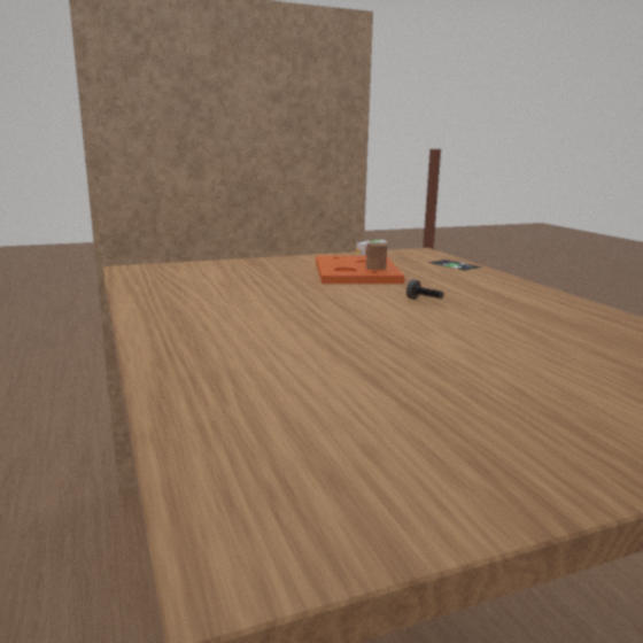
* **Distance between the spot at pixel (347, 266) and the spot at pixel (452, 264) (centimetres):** 22.3 cm
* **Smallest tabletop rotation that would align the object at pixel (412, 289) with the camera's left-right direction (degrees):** 41°
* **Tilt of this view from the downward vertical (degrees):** 73°
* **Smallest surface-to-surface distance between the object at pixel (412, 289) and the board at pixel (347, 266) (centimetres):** 7.8 cm
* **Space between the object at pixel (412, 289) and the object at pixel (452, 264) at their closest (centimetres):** 21.6 cm
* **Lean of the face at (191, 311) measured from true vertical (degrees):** 90°
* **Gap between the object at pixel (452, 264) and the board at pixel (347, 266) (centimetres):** 7.9 cm
